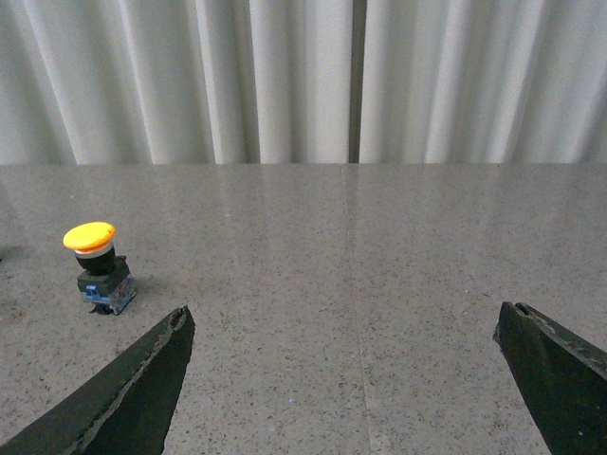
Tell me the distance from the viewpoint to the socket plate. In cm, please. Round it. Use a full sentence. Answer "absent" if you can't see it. absent
Find the depth of the yellow-capped push-button. In cm, please. Round it. Use a full sentence. Answer "absent" if you can't see it. The depth of the yellow-capped push-button is 31 centimetres.
